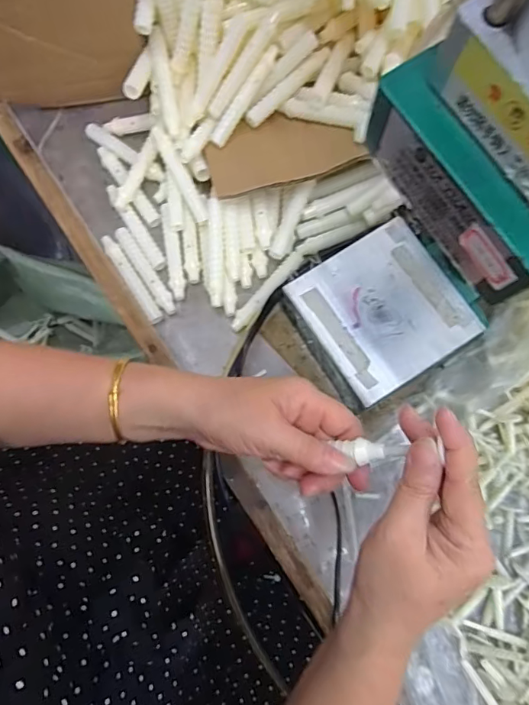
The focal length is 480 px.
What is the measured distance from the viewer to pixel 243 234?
0.441m

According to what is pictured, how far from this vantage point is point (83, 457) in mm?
455

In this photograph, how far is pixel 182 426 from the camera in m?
0.308

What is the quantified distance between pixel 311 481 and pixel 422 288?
201mm

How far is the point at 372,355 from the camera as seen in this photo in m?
0.395

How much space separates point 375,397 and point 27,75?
1.394 ft

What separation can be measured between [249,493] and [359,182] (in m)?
0.294

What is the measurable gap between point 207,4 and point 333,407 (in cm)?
34.5

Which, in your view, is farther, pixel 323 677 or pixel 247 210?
pixel 247 210

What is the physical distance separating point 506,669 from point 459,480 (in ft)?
0.740

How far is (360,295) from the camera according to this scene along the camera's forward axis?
0.406 m

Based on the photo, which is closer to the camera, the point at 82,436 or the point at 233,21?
the point at 82,436

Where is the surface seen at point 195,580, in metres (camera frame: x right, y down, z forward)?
(-0.061, 0.201, 0.416)

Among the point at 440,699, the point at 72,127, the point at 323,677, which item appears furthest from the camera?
the point at 72,127

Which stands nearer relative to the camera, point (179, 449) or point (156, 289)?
point (156, 289)

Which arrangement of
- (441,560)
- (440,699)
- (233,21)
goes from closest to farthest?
(441,560), (440,699), (233,21)

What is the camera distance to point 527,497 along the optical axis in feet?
1.323

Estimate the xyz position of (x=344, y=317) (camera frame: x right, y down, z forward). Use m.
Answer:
(0.066, -0.028, 0.402)

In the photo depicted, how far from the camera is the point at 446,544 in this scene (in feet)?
0.819

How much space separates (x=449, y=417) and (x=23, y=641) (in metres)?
0.231

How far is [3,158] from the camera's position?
3.356 feet

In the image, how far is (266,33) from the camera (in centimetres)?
41.8

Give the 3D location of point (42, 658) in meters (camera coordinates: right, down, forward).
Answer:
(-0.097, 0.134, 0.203)
